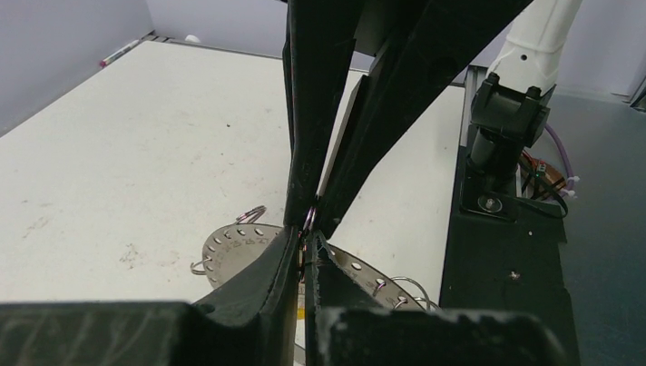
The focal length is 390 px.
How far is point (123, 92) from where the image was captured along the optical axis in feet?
2.383

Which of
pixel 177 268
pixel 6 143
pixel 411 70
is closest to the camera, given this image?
pixel 411 70

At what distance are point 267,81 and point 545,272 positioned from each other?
0.560 metres

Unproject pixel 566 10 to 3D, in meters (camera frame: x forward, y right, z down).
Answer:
(0.403, 0.248, -0.176)

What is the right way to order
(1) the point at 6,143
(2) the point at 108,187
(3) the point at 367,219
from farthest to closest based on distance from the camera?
(1) the point at 6,143, (2) the point at 108,187, (3) the point at 367,219

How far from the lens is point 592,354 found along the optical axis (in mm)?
376

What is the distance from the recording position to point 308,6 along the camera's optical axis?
0.100 m

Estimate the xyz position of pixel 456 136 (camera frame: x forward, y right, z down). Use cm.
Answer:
(63.2, 21.4, -7.4)

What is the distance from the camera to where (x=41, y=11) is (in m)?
0.683

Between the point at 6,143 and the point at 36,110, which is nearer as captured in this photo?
the point at 6,143

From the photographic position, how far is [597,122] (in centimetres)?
66.5

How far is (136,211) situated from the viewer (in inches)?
19.97

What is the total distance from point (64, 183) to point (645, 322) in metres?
0.725

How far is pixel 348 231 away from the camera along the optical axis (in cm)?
48.7

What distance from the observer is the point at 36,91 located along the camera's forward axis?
0.709 m

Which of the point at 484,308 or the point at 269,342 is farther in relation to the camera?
the point at 484,308

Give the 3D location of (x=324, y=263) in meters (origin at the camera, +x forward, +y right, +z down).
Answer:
(0.104, 0.000, 0.021)

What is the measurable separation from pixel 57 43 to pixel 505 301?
33.65 inches

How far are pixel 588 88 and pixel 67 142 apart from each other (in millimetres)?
916

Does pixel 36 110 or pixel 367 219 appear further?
pixel 36 110

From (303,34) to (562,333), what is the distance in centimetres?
41.8

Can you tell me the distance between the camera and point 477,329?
32mm

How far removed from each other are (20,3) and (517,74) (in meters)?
0.773
